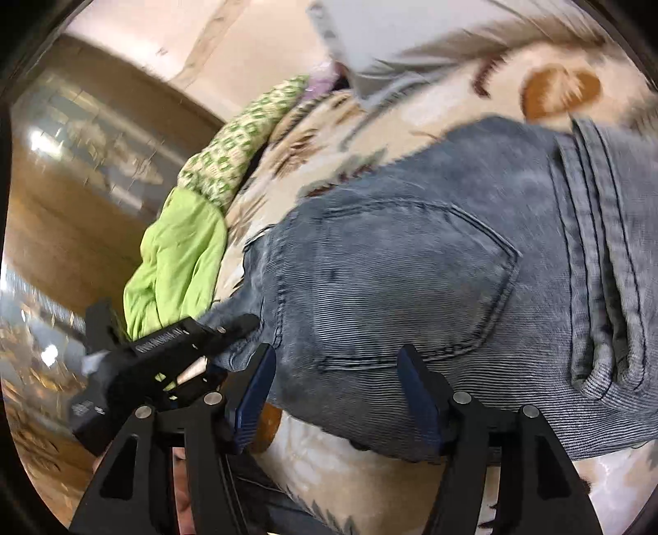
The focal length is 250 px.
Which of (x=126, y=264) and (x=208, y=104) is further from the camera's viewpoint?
(x=208, y=104)

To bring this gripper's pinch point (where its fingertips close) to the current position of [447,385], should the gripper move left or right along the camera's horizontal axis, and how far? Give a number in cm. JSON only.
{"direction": "right", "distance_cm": 4.0}

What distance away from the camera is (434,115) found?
248 millimetres

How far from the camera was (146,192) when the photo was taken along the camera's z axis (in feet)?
2.332

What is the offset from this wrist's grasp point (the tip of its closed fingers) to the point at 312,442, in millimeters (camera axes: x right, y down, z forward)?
(-17, 86, 37)

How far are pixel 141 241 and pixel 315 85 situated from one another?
771mm

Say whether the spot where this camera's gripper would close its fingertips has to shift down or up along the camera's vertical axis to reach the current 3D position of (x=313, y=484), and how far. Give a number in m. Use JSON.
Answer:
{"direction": "down", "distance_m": 0.119}

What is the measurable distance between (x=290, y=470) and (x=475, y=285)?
19.8 cm

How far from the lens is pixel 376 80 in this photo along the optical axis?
32.6cm

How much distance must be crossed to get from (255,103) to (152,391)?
71.1cm

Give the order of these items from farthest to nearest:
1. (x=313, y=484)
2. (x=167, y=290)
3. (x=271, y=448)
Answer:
1. (x=167, y=290)
2. (x=271, y=448)
3. (x=313, y=484)

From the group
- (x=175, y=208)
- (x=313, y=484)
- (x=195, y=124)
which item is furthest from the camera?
(x=195, y=124)

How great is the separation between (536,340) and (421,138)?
247 millimetres

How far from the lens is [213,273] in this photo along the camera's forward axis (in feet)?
1.480

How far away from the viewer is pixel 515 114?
166 millimetres

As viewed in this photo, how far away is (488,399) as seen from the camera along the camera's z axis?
0.300ft

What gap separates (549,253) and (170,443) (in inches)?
7.50

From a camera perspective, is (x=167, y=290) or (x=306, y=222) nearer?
(x=306, y=222)

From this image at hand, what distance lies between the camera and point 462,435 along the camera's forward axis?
55mm

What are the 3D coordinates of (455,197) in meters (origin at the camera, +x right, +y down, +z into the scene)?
(0.081, -0.056, 0.148)

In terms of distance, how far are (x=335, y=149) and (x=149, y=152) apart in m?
0.835

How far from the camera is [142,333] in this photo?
17.22 inches

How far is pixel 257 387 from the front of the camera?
87 millimetres

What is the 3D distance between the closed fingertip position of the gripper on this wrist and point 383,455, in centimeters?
7.9

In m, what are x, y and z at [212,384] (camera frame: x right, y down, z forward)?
(-0.117, 0.099, 0.213)

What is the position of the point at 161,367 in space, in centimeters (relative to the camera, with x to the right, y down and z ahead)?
(-13.2, 6.6, 15.5)

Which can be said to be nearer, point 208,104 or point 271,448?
point 271,448
